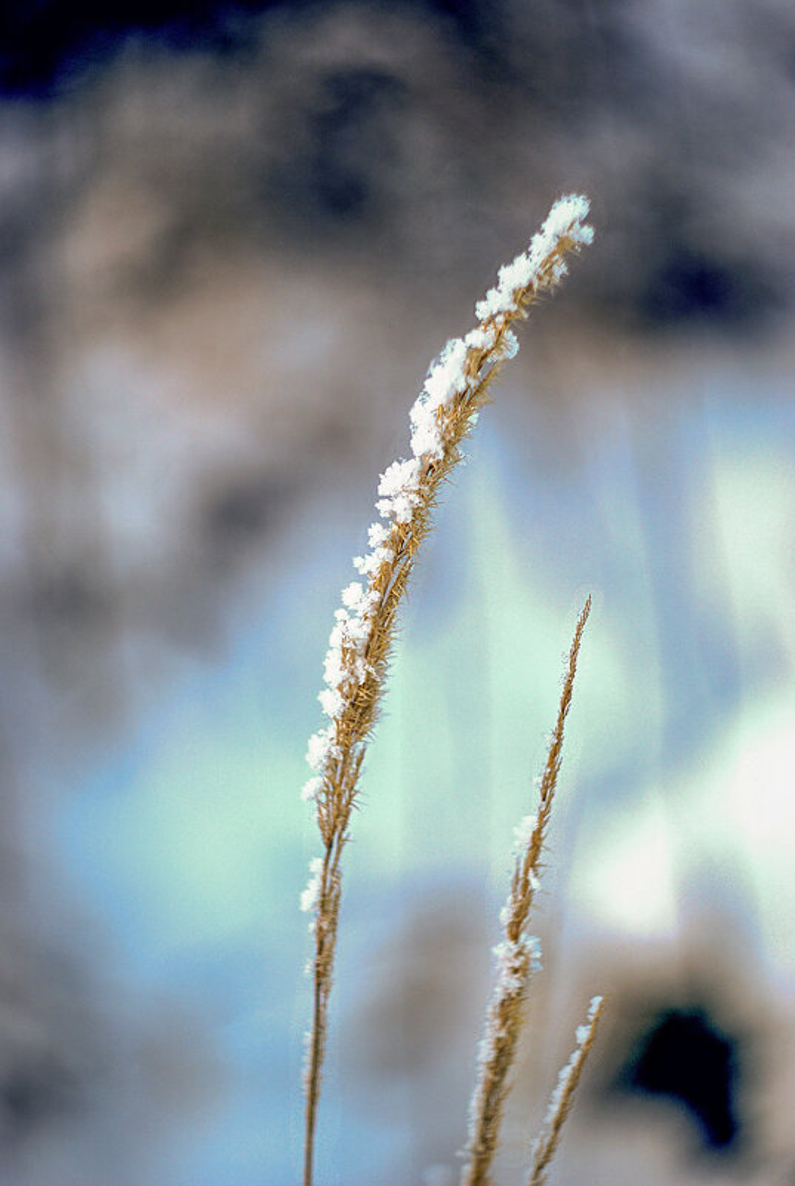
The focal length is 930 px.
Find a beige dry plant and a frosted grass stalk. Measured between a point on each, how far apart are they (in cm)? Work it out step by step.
Beige dry plant: at (376, 640), depth ~ 14.0 cm
Frosted grass stalk: at (563, 1096), depth ~ 14.8 cm
Offset in the image plane ~ 7.9 cm
Depth offset = 14.8 - 14.0 = 0.8 cm
Straight-line distance = sqrt(offset in the image plane**2 + depth offset**2) = sqrt(7.9**2 + 0.8**2) = 7.9 cm
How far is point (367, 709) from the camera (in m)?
0.14
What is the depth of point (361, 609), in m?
0.14
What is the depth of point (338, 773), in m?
0.15
